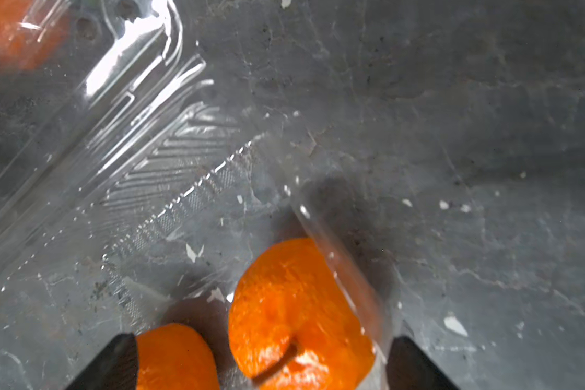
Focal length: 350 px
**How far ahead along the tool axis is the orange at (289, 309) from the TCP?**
Around 1.1in to go.

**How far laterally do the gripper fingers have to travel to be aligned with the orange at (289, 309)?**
Just about 0.3in to the right.

